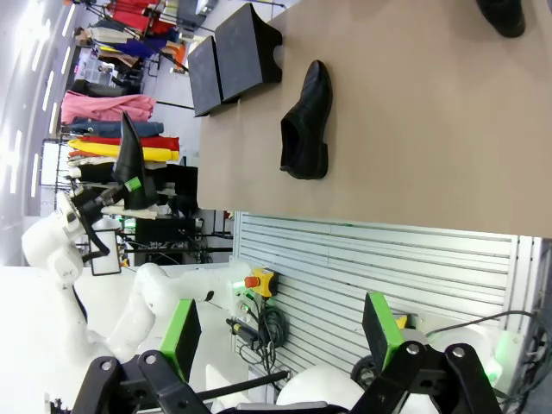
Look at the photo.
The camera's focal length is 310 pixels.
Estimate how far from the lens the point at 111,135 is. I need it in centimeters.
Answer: about 190.1 centimeters
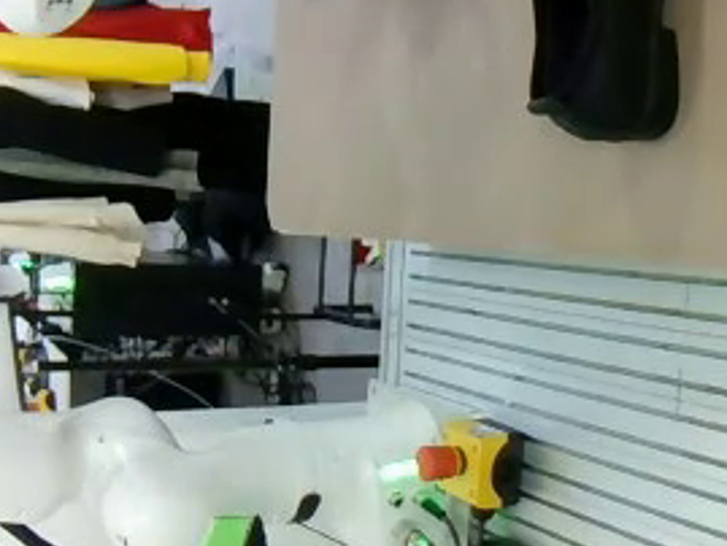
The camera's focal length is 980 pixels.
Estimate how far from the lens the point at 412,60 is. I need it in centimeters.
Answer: about 94.3 centimeters
